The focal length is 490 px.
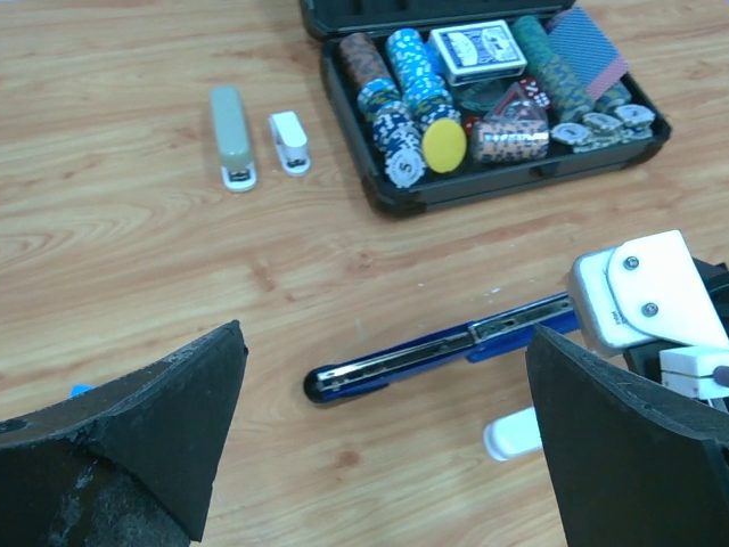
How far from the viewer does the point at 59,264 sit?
42.3 centimetres

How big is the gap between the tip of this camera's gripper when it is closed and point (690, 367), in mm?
107

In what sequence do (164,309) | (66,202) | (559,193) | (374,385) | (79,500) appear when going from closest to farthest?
(79,500) < (374,385) < (164,309) < (66,202) < (559,193)

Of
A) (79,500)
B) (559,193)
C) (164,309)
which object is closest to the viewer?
(79,500)

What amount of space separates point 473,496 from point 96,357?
307mm

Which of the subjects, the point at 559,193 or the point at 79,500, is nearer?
the point at 79,500

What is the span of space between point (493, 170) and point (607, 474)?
1.278ft

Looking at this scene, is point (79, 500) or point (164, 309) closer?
point (79, 500)

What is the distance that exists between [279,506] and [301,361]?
0.351ft

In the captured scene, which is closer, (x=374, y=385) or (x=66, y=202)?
(x=374, y=385)

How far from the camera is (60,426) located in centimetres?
7.5

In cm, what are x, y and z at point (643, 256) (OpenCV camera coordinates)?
(10.9, -0.6, 18.7)

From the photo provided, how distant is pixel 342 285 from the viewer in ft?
1.428

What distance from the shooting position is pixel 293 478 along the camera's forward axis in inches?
14.11

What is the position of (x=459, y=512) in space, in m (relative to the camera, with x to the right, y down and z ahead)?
(0.070, 0.176, 0.356)

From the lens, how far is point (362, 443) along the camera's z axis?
374 millimetres

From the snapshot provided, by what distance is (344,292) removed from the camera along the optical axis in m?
0.433

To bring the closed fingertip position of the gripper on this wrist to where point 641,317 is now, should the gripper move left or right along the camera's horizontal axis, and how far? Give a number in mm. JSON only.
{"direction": "right", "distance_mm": 99}

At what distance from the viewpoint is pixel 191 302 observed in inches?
16.42

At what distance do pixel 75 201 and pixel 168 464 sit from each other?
0.431 metres

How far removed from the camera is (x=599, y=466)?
97 millimetres

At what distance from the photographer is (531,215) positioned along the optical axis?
1.610 ft

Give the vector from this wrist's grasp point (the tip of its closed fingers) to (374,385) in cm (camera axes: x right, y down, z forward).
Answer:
(0.1, 6.8, 23.0)

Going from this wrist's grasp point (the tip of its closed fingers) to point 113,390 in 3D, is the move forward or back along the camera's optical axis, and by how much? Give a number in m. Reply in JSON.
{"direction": "back", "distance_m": 0.054}

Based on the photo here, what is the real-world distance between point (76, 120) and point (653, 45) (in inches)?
27.97

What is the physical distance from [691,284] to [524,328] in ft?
0.745

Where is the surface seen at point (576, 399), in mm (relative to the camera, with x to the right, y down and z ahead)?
(48, 29, 108)
